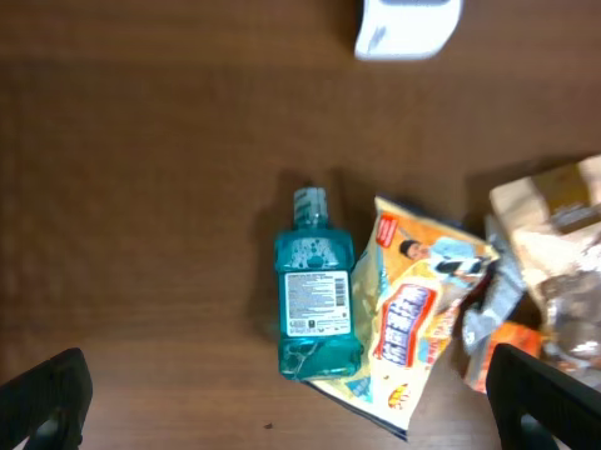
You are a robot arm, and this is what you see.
what's the real distance the point at (306, 109) to the point at (274, 61)
(Unit: meters) Round it. Around 0.06 meters
Find the distance between the point at (306, 109) and the camera. (Unit: meters) Round it. Around 0.41 meters
Is the point at (54, 399) nearer to the camera than the point at (377, 375), or the other way round? The point at (54, 399)
How far from the point at (377, 375) is the point at (193, 266), in meters? Round it. Around 0.20 meters
If I'm looking through this camera, how far away is the point at (24, 309), in meters? Round it. Around 0.38 meters
From where this photo was taken, how far away is the point at (188, 235), in meters? Round it. Around 0.40 meters
What's the camera's distance to the point at (274, 61), in meters? Round it. Around 0.41 meters
In this picture, how far from the camera is the point at (193, 266), in meters? Round it. Around 0.40 meters
